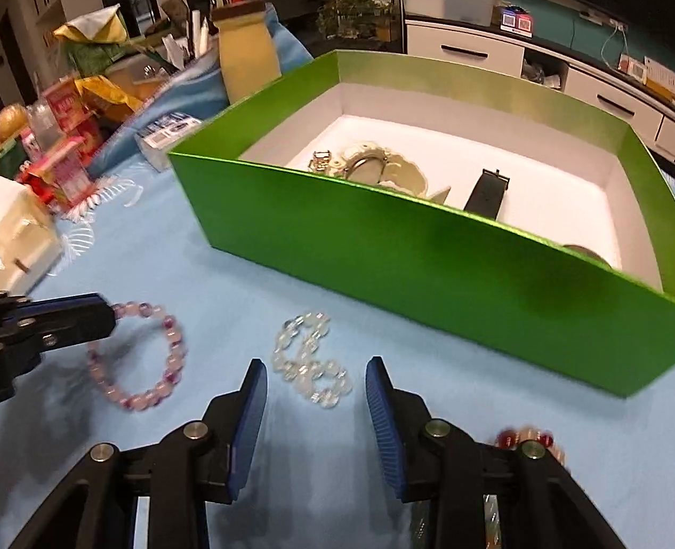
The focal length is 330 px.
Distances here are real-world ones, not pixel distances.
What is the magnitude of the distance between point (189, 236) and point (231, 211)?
71 mm

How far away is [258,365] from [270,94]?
18.3 centimetres

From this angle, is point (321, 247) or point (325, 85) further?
point (325, 85)

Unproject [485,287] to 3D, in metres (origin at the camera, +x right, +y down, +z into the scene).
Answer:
(0.056, 0.005, 0.116)

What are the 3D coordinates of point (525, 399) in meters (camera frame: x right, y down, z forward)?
(0.088, 0.057, 0.126)

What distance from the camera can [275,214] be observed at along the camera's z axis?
0.471 feet

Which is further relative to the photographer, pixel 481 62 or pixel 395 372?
pixel 481 62

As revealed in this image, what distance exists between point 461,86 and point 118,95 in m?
0.403

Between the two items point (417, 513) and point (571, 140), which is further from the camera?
point (571, 140)

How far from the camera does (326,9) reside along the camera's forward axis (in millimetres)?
1399

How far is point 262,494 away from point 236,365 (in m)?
0.063

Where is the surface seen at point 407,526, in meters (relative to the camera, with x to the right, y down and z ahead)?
(0.029, 0.098, 0.098)

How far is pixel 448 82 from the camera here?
0.233 metres

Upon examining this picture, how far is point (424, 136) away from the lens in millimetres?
270

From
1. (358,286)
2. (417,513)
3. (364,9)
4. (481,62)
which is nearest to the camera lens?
(417,513)

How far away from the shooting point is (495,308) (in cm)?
12.2

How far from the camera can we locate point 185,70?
295mm

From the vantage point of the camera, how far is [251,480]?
0.372 feet

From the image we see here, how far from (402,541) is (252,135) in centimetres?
23.9

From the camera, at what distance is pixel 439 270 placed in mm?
123

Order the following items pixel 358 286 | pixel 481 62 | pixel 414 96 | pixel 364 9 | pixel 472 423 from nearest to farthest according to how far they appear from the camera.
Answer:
pixel 472 423
pixel 358 286
pixel 414 96
pixel 481 62
pixel 364 9

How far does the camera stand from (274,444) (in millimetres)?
124
